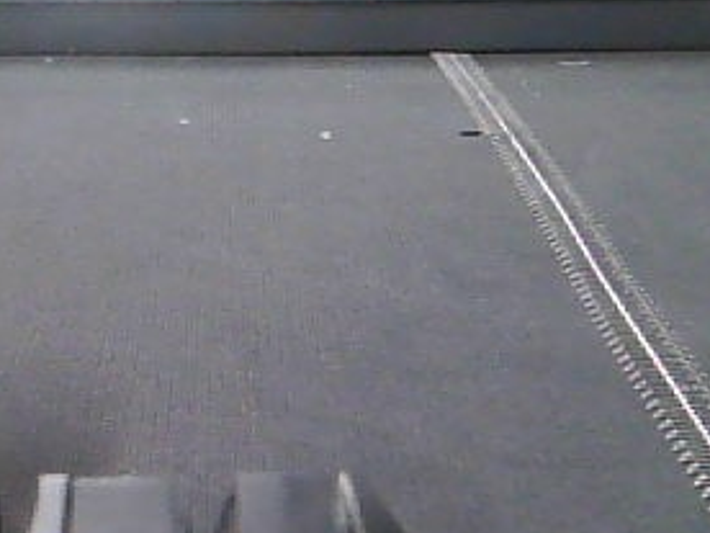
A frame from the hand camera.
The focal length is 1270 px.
Prompt: What distance separates the point at [454, 274] from the camera?
Response: 0.589 m

Prompt: What's nearer the camera in this picture, the point at [106, 32] or the point at [675, 439]?
Response: the point at [675, 439]

Prompt: Calculate the distance from the point at [695, 531] to the point at [523, 531].
Response: 0.052 m

Prompt: Need depth of the point at [695, 531] from the camera.
Response: 0.412 m

Prompt: Is it more than 1 m from the camera to the point at [515, 222]? Answer yes or no.
Response: no

Prompt: Distance from the point at [106, 32] to the point at [559, 490]?
Response: 0.629 m

